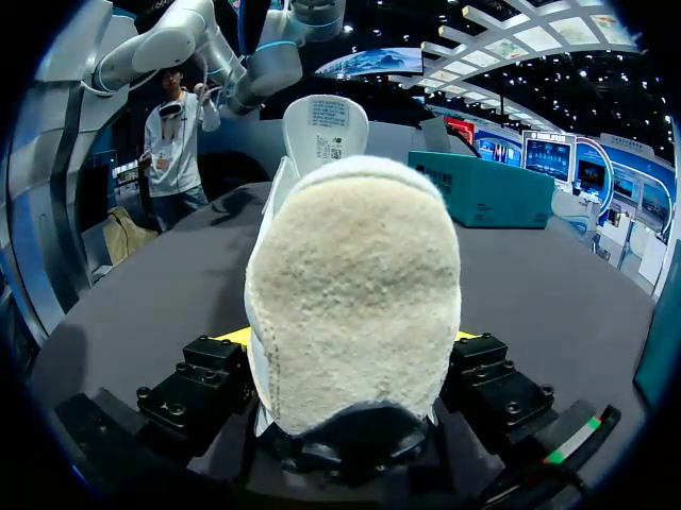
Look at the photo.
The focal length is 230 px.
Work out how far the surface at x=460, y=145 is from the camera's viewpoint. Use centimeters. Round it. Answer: The camera is 250 centimeters from the surface at x=460, y=145.
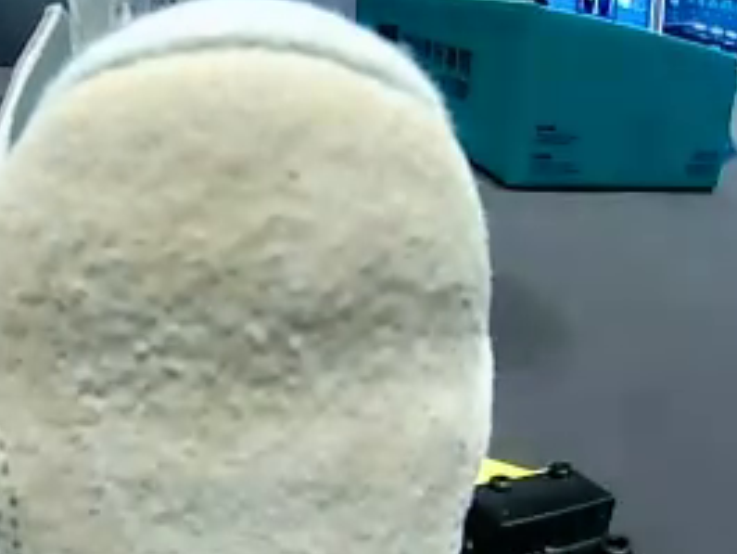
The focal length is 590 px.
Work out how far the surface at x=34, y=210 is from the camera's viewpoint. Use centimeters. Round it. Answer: The camera is 4 centimeters from the surface at x=34, y=210.
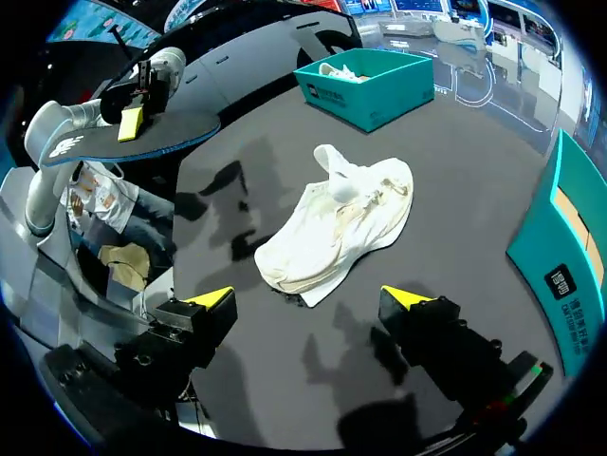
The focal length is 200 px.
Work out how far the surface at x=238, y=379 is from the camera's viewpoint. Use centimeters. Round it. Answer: The camera is 24 centimeters from the surface at x=238, y=379.
